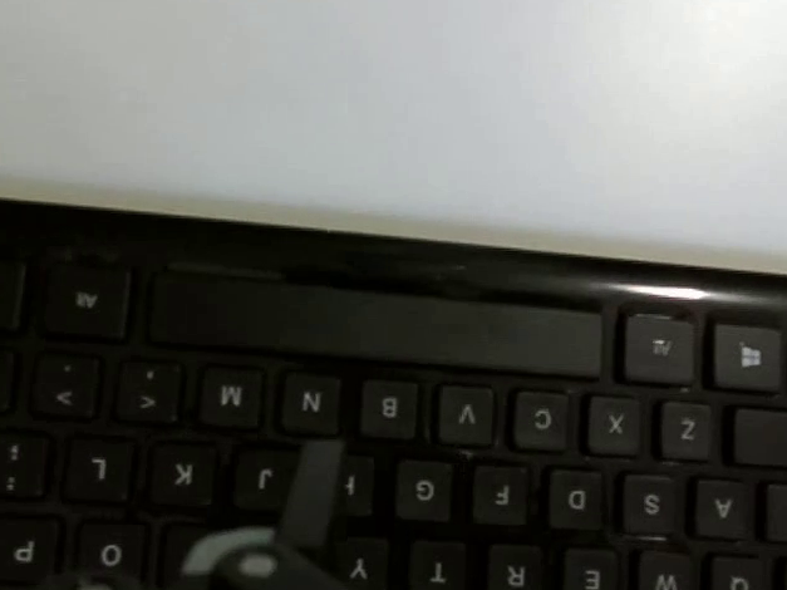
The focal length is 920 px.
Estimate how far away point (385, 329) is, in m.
0.23
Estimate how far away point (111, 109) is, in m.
0.24
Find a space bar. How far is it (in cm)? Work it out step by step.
Pixel: (221, 313)
Endpoints: (151, 307), (601, 343)
Span in pixels = √((601 − 151)² + (343 − 307)²) = 451 px
True span ≈ 11.0 cm
Distance from the camera = focal length × true span ÷ span in pixels = 920 × 11.0 ÷ 451 = 22.4 cm
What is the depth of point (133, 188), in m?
0.23
